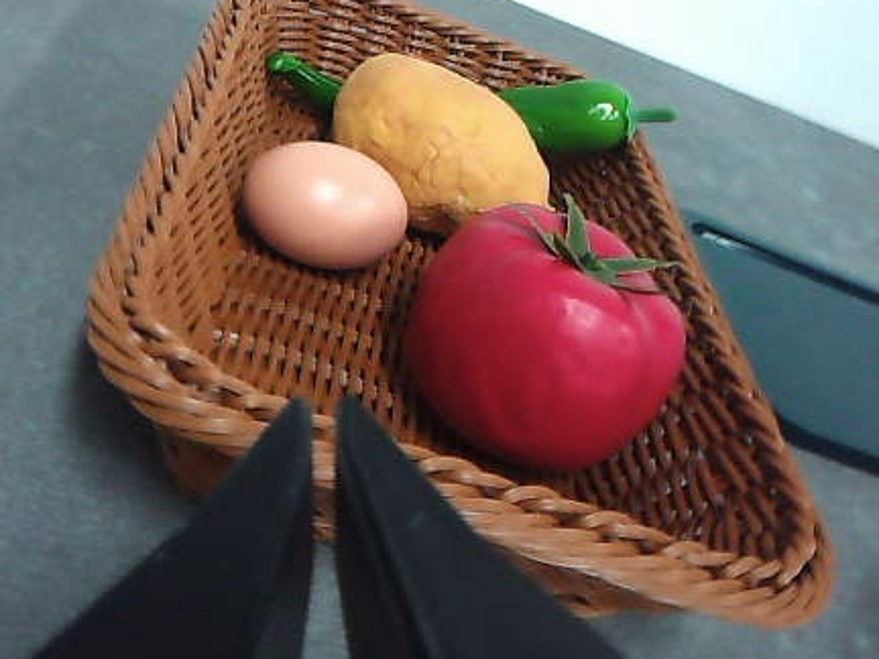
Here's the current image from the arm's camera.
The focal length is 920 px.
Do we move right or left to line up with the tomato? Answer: The tomato? right.
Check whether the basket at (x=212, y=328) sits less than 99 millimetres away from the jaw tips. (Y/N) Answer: N
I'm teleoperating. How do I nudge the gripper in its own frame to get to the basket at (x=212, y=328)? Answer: Shift 36 millimetres to the left, 67 millimetres down and 151 millimetres forward.
